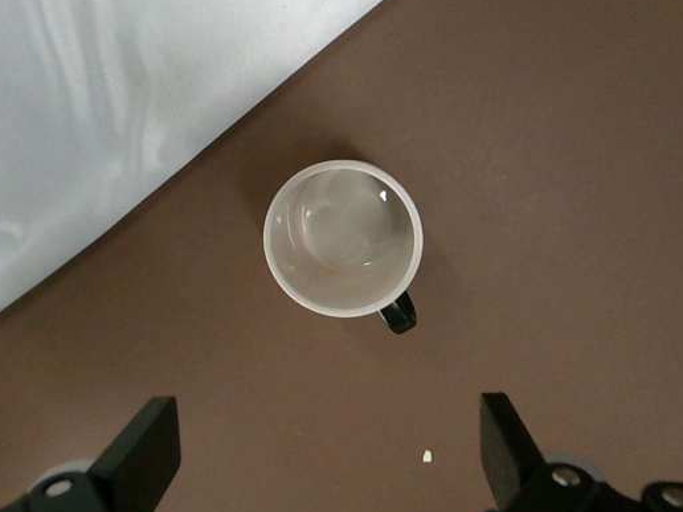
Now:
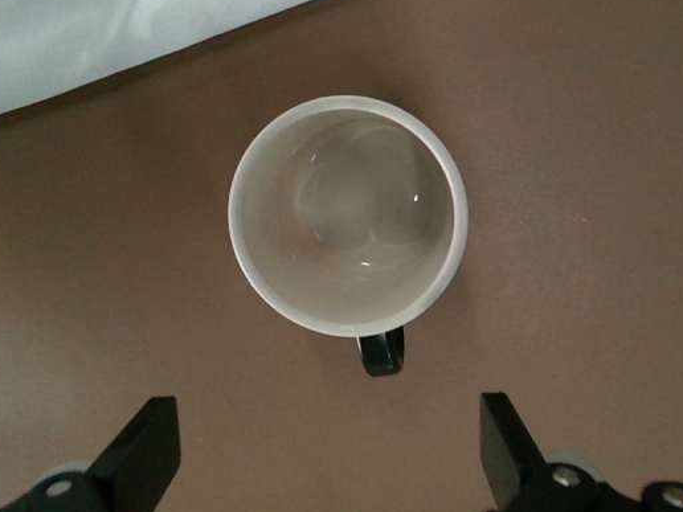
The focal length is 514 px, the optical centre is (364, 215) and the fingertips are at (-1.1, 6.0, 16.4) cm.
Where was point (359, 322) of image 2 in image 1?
[376, 300]
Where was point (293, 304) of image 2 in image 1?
[327, 305]
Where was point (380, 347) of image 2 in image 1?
[396, 311]
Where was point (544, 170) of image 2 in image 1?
[464, 153]
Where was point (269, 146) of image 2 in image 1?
[278, 211]
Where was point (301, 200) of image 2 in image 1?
[308, 239]
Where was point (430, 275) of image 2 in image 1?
[409, 255]
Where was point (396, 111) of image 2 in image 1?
[347, 162]
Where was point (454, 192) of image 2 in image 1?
[403, 198]
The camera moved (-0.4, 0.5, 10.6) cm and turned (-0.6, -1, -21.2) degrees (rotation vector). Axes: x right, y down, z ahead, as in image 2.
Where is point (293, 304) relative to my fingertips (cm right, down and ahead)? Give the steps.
Match in image 1: (327, 305)
Lens distortion: small
With the camera's turn undone = (327, 305) rotated by (0.6, 1, 21.2) degrees = (307, 282)
Shift in y = 282 − 304 = -22 px
Pixels from centre = 282 − 215 = 67 px
Depth = (focal length × move down − pixels from centre × move ahead) / shift = (514 × 0.5 − 67 × 10.6) / (-22) = (257 − 710.2) / (-22) = -453.2 / (-22) = 20.6 cm
Right of the camera = (x − centre x) × depth / focal length = (293 − 364) × 20.6 / 514 = -2.8 cm
Down from the camera = (y − centre y) × depth / focal length = (304 − 215) × 20.6 / 514 = 3.6 cm
From the fingertips = (right, down, depth) − fingertips = (-2.8, 3.6, 20.6) − (-1.1, 6.0, 16.4) = (-1.7, -2.4, 4.2) cm
Would the fingertips close on that exact spot? no
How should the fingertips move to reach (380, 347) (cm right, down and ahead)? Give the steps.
Match in image 1: (396, 311)
Lens distortion: small
With the camera's turn undone = (396, 311) rotated by (0.6, 1, 21.2) degrees = (369, 312)
Shift in y = 312 − 347 = -35 px
Pixels from centre = 312 − 215 = 97 px
Depth = (focal length × move down − pixels from centre × move ahead) / shift = (514 × 0.5 − 97 × 10.6) / (-35) = (257 − 1028.2) / (-35) = -771.2 / (-35) = 22.0 cm
Right of the camera = (x − centre x) × depth / focal length = (380 − 364) × 22.0 / 514 = 0.7 cm
Down from the camera = (y − centre y) × depth / focal length = (347 − 215) × 22.0 / 514 = 5.6 cm
From the fingertips = (right, down, depth) − fingertips = (0.7, 5.6, 22.0) − (-1.1, 6.0, 16.4) = (1.8, -0.4, 5.6) cm
Would the fingertips close on that exact spot? no
